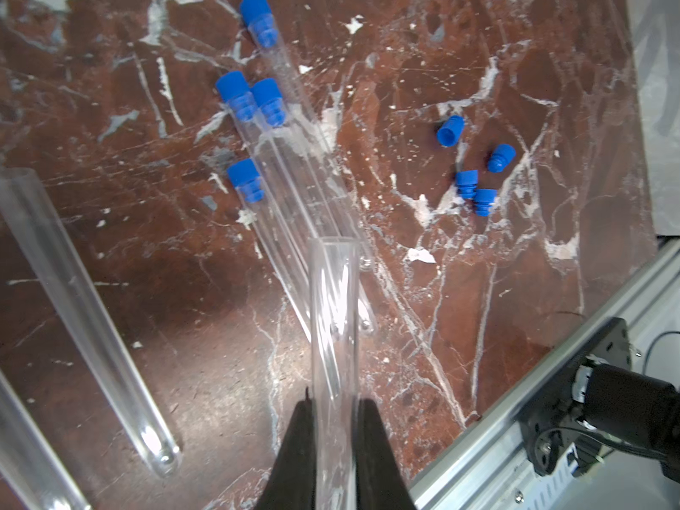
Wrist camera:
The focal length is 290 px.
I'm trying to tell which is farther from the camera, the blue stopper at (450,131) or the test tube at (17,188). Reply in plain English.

It's the blue stopper.

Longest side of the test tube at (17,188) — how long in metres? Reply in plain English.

Roughly 0.156 metres at its longest.

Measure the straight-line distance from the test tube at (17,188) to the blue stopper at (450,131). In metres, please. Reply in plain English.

Just about 0.251 metres.

